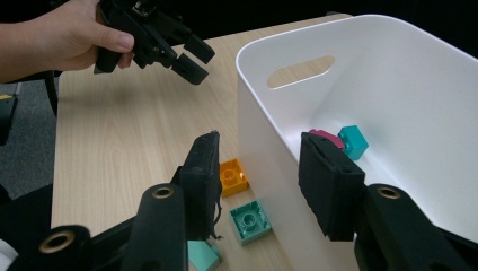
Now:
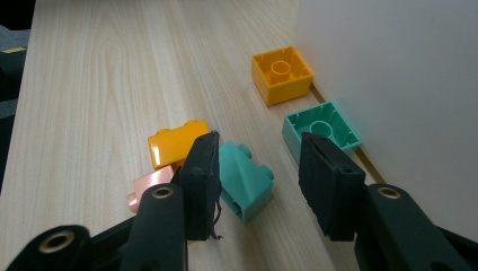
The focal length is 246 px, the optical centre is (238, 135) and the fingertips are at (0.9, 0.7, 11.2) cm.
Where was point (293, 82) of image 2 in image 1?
[236, 186]
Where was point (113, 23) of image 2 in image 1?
[116, 128]
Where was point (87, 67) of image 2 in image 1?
[100, 167]
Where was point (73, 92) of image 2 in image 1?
[91, 187]
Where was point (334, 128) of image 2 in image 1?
[257, 217]
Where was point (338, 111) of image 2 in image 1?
[260, 206]
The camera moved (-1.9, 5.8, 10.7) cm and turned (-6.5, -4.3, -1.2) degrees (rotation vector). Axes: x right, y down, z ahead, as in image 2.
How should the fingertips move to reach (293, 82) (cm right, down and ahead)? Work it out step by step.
In image 1: (236, 186)
Lens distortion: small
Without the rotation = (236, 186) rotated by (6.5, 4.3, 1.2) degrees = (254, 158)
Parallax in y = 158 - 82 = 76 px
Pixels from centre = 158 - 135 = 23 px
Depth = (focal length * move down - pixels from centre * move ahead) / parallax = (246 * 5.8 - 23 * 10.7) / 76 = (1426.8 - 246.1) / 76 = 1180.7 / 76 = 15.5 cm
Right of the camera = (x - centre x) * depth / focal length = (293 - 238) * 15.5 / 246 = 3.5 cm
Down from the camera = (y - centre y) * depth / focal length = (82 - 135) * 15.5 / 246 = -3.3 cm
Offset = (right, down, depth) - fingertips = (3.5, -3.3, 15.5) - (0.9, 0.7, 11.2) = (2.6, -4.0, 4.3) cm
Between the fingers? no
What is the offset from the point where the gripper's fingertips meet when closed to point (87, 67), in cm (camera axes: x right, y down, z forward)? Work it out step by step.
In image 1: (100, 167)
Lens distortion: small
Without the rotation = (100, 167) rotated by (6.5, 4.3, 1.2) degrees = (124, 136)
Parallax in y = 136 - 67 = 69 px
Pixels from centre = 136 - 135 = 1 px
Depth = (focal length * move down - pixels from centre * move ahead) / parallax = (246 * 5.8 - 1 * 10.7) / 69 = (1426.8 - 10.7) / 69 = 1416.1 / 69 = 20.5 cm
Right of the camera ~ -12.7 cm
Down from the camera ~ -5.7 cm
Offset = (right, down, depth) - fingertips = (-12.7, -5.7, 20.5) - (0.9, 0.7, 11.2) = (-13.6, -6.4, 9.3) cm
Between the fingers? no
